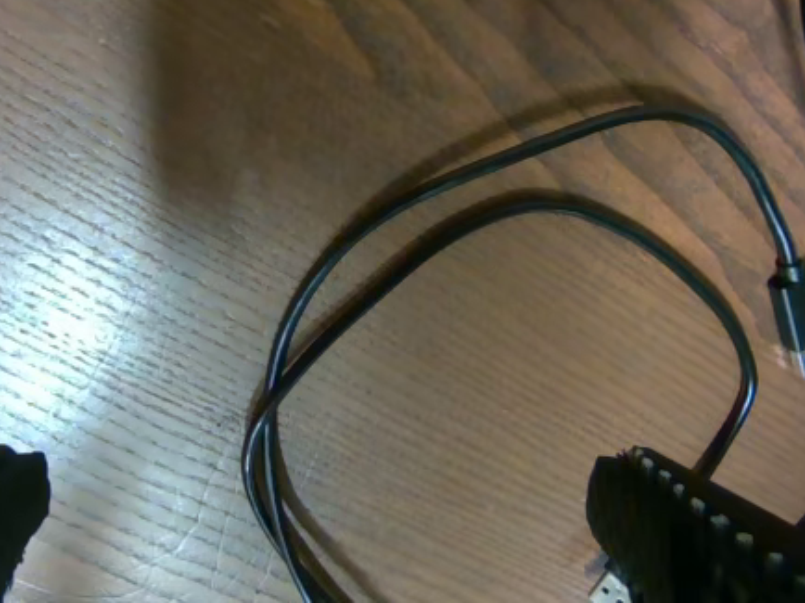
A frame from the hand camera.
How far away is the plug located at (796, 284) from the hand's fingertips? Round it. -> Close to 0.19 m.
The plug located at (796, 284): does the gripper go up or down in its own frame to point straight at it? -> Shift down.
